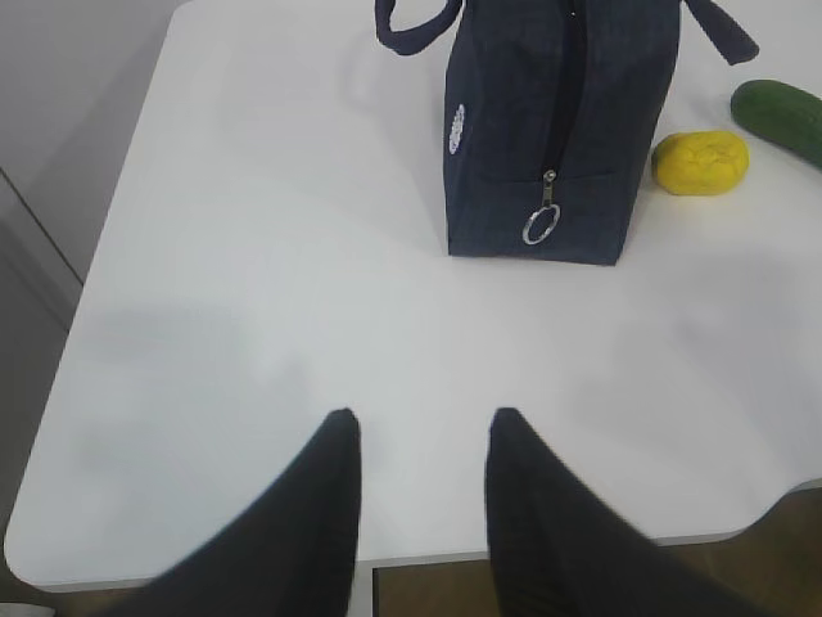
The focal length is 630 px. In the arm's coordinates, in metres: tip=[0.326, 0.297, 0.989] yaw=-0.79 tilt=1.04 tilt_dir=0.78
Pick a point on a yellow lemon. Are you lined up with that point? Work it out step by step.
Yellow lemon: pixel (700, 162)
Where the gripper would land if lowered vertically: below the image
Gap right in the image ≈ 0.219 m
Gap up in the image ≈ 0.332 m
Image right, in the arm's axes = (cos(yaw), sin(yaw)) = (cos(-0.79), sin(-0.79)) = (0.704, -0.710)
Image up, in the arm's axes = (-sin(yaw), cos(yaw)) = (0.710, 0.704)
Move = gap right × image right + gap up × image up = 0.219 × (0.704, -0.710) + 0.332 × (0.710, 0.704) = (0.390, 0.078) m
Target = tip + move = (0.326, 0.297) + (0.390, 0.078) = (0.716, 0.375) m
Distance to move = √(0.390² + 0.078²) = 0.398 m
Lined up (within 0.02 m)? 0.398 ≥ 0.02, so no
